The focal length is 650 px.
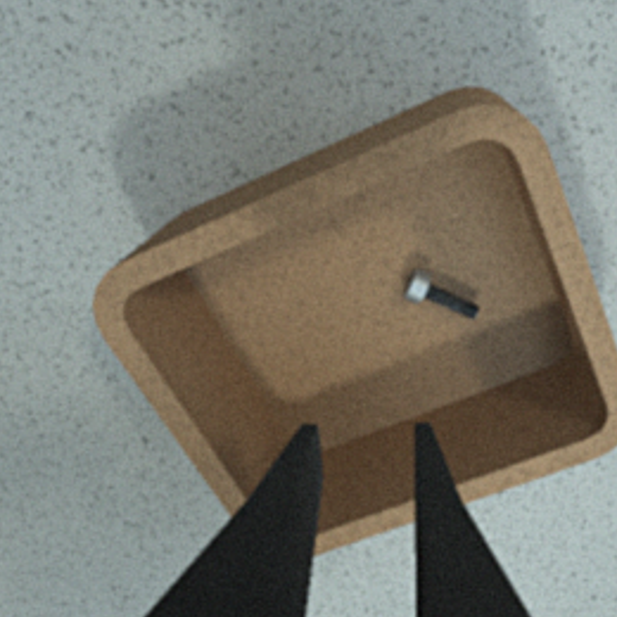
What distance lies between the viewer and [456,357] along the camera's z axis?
0.748 ft

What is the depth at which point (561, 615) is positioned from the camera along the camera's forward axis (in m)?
0.273

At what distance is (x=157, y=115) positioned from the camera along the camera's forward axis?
0.215 meters

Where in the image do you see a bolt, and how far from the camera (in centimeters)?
[437,295], 21.2 centimeters

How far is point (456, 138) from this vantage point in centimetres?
15.4

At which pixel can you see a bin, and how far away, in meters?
[352, 323], 0.229 meters

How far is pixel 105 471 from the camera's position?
0.897 feet

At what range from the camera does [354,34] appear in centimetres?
19.5

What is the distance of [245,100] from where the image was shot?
208 mm
